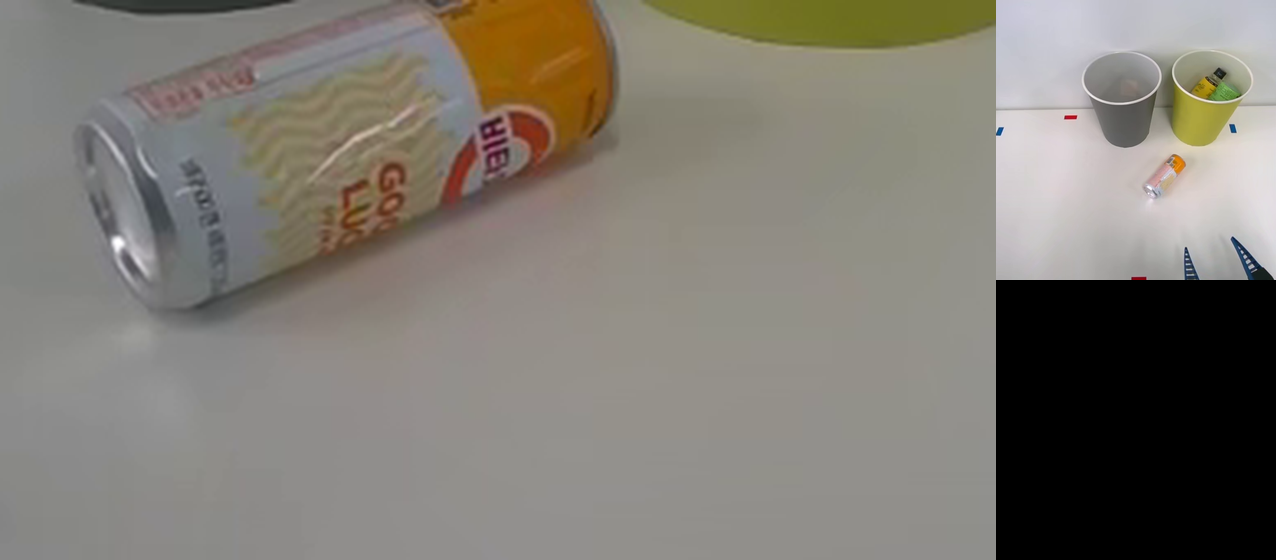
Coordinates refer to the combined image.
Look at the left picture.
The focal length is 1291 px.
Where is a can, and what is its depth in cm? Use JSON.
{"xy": [351, 135], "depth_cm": 30.5}
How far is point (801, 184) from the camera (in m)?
0.353
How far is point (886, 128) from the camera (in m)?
0.378
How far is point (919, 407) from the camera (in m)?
0.276
